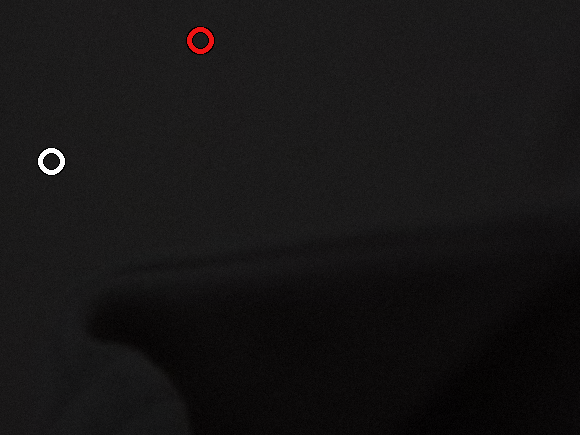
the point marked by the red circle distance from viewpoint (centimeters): 29.8
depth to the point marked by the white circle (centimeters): 34.8
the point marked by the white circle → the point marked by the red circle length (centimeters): 8.3
